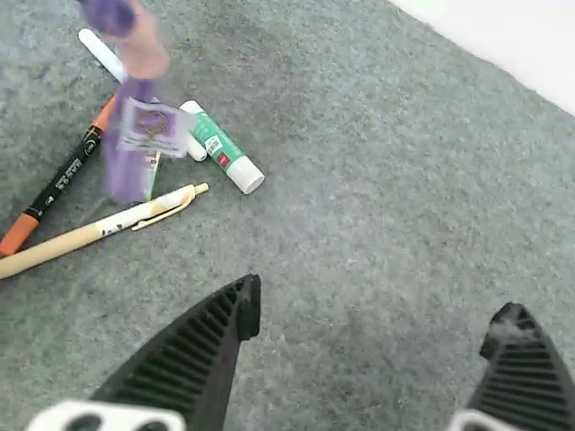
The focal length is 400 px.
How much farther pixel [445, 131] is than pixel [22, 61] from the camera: 0.10 metres.
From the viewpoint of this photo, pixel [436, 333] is 0.30 metres away.
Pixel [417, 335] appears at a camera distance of 0.30 metres.
